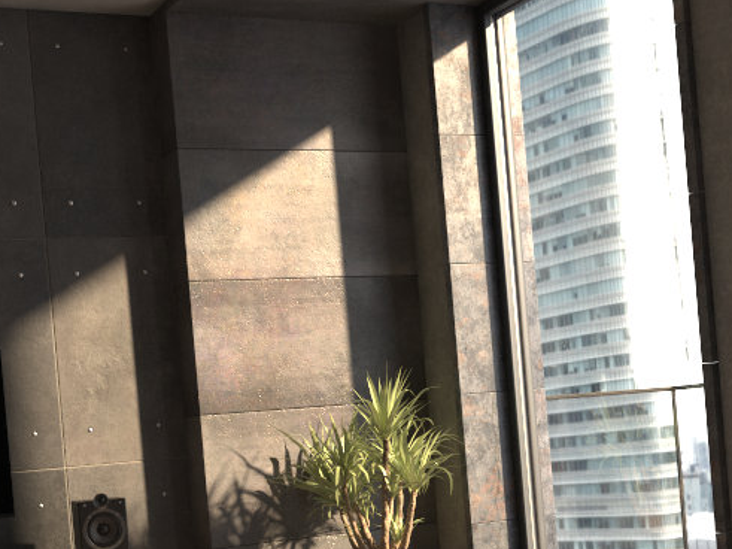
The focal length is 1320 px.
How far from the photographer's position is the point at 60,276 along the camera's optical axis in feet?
19.0

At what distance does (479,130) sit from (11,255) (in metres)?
2.25

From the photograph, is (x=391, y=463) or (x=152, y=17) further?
(x=152, y=17)

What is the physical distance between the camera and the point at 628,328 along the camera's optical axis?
5.58 metres

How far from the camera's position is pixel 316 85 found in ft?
20.9

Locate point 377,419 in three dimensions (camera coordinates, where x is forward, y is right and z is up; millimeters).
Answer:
(5528, 52, -608)

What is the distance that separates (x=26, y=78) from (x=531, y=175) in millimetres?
2296

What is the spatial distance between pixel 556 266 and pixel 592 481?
0.96 metres

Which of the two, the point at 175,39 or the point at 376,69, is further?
the point at 376,69

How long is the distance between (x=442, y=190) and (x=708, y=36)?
1.68 meters

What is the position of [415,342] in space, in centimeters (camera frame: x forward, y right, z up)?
(643, 24, -33)

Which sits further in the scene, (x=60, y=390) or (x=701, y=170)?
(x=60, y=390)

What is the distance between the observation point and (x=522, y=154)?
6.21 m

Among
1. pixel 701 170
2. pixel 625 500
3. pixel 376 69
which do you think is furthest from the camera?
pixel 376 69

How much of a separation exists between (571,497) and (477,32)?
2213 mm

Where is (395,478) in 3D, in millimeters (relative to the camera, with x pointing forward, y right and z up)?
(5874, 137, -908)

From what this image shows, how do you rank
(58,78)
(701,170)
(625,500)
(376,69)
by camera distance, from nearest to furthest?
(701,170) < (625,500) < (58,78) < (376,69)

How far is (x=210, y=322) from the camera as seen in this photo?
5916 millimetres

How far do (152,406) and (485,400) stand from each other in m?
1.54

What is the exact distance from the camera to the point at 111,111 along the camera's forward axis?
605cm

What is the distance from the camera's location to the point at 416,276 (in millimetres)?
6487

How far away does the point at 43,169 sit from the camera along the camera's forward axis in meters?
5.85

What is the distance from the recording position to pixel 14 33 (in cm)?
588
